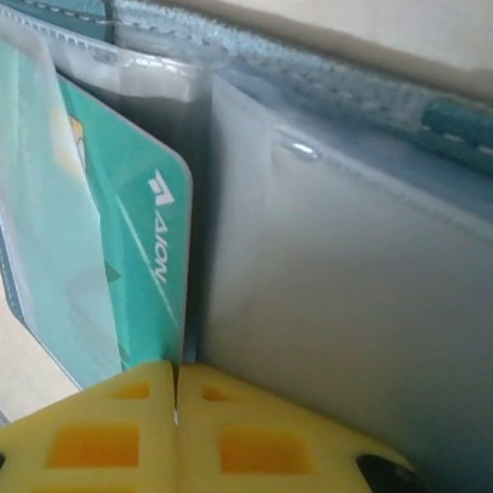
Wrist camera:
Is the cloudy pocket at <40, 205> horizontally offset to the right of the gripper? no
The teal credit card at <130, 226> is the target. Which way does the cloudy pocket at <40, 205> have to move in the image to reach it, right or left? right
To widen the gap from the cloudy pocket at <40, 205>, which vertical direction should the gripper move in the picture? down
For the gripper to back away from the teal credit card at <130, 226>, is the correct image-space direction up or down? down
